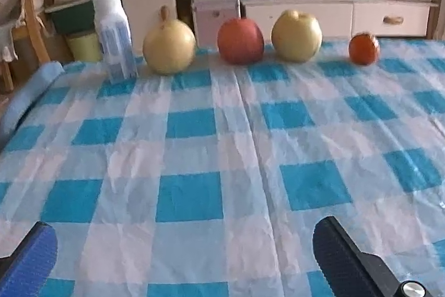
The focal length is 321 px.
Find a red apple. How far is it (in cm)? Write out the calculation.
Location: (240, 41)
Opposite edges: (216, 41), (264, 41)
Apparent span = 264 - 216 = 48 px
True span ≈ 7.1 cm
Depth = focal length * true span / apparent span = 321 * 7.1 / 48 = 47.5 cm
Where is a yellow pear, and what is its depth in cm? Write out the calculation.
Location: (170, 49)
Opposite edges: (155, 73), (184, 21)
Apparent span = sqrt((184 - 155)^2 + (73 - 21)^2) = 60 px
True span ≈ 8.8 cm
Depth = focal length * true span / apparent span = 321 * 8.8 / 60 = 47.1 cm
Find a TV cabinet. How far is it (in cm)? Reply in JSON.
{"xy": [294, 1], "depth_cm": 133.0}
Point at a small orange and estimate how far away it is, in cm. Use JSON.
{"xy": [365, 49], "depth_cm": 42.5}
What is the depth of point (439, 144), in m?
0.269
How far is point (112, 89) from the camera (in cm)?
46.2
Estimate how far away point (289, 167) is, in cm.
28.4
